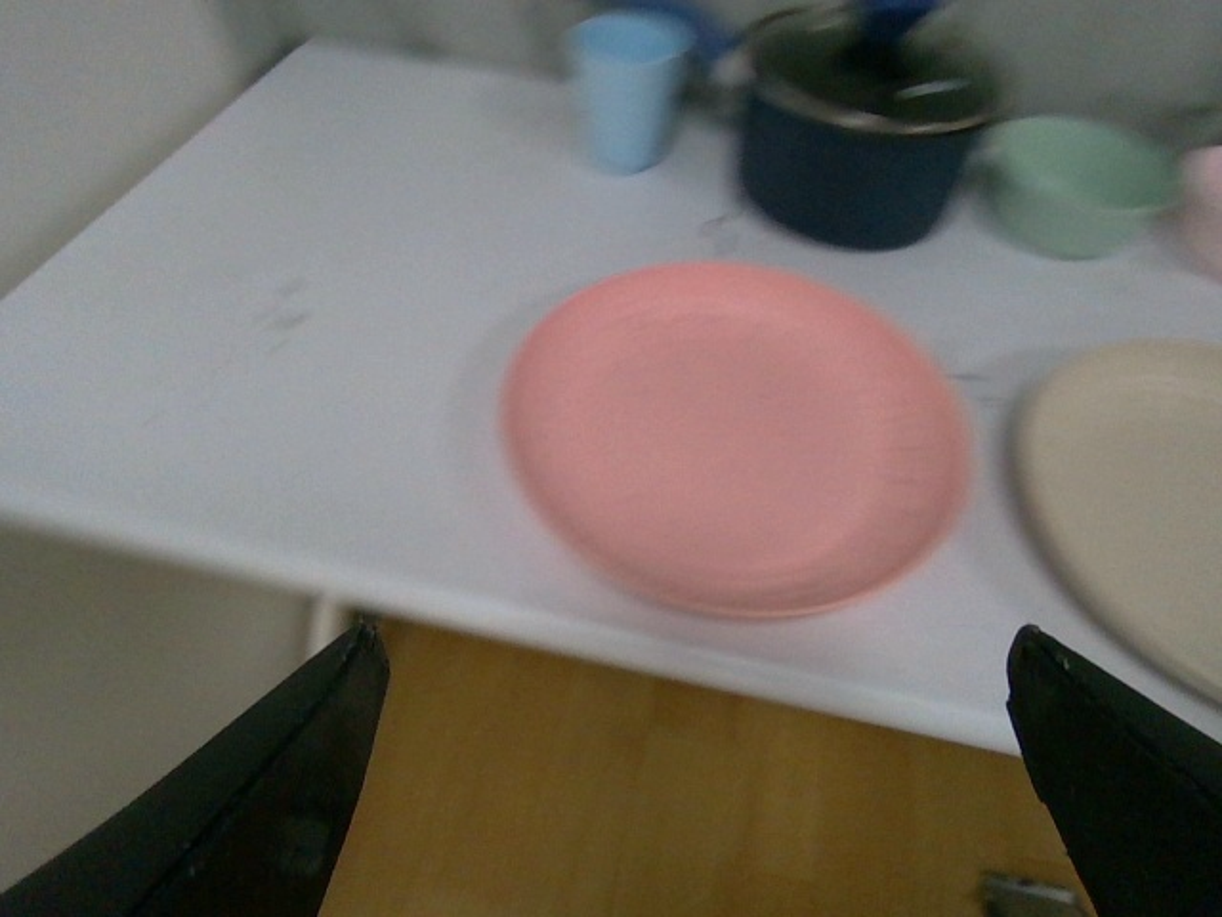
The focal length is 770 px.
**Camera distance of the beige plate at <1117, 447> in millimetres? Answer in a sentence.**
It's roughly 413 millimetres from the lens.

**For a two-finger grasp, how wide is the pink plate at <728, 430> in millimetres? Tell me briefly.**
Best guess: 231 millimetres.

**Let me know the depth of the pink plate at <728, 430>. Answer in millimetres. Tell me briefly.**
Around 418 millimetres.

